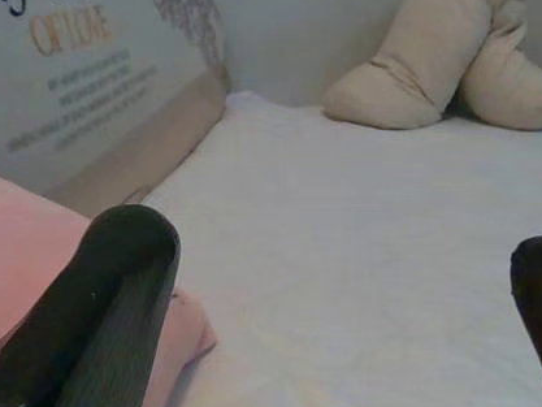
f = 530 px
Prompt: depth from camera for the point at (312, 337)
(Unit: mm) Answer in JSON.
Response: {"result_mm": 433}

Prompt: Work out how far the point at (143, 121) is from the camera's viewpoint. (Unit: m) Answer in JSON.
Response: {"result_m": 0.77}

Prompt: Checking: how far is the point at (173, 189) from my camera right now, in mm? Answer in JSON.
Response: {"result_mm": 714}

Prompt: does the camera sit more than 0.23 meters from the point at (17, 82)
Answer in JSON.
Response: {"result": true}

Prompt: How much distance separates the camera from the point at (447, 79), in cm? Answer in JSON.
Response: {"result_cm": 99}

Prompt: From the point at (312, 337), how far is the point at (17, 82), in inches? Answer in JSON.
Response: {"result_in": 14}

